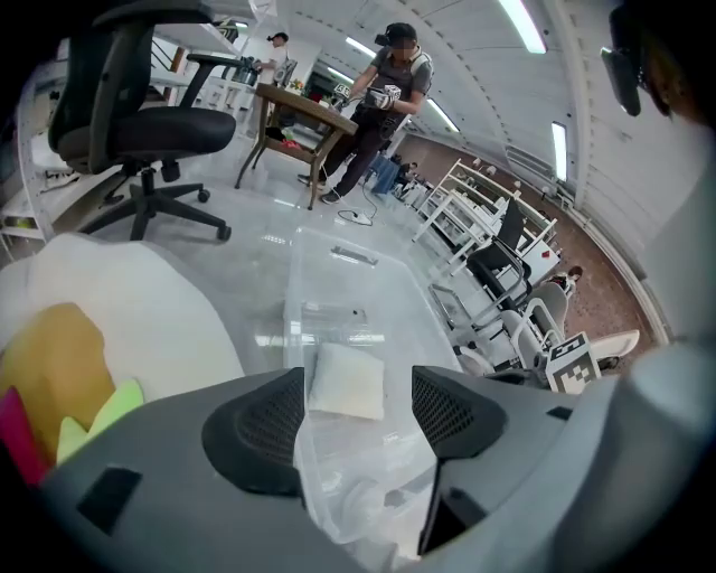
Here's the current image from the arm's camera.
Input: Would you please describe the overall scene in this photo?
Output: This is a fisheye view of a bright indoor workspace with white walls, a glossy floor and long ceiling lights. Two dark gripper fingers are in the foreground, on either side of a small white item in a clear plastic container. Beyond them are chairs, a wooden table, white shelving and several people, including one standing in a dark cap who is holding equipment.
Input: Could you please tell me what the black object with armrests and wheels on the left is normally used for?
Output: Sitting at a desk.
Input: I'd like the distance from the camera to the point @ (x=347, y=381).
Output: 0.47 meters
